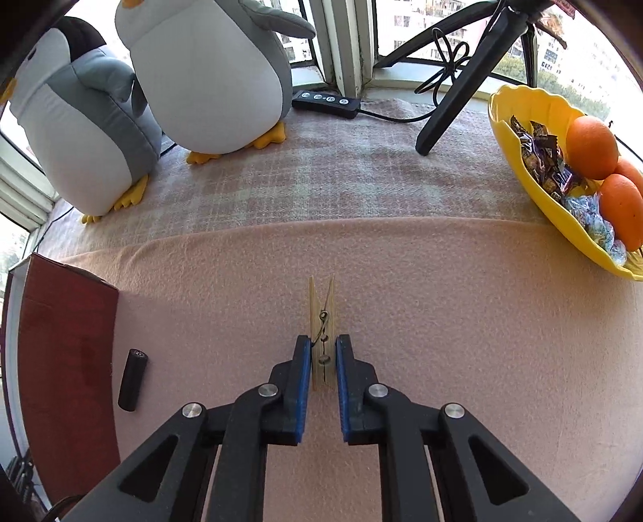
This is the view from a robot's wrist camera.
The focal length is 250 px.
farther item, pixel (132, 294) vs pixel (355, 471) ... pixel (132, 294)
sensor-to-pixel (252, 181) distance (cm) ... 19
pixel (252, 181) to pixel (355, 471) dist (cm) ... 22
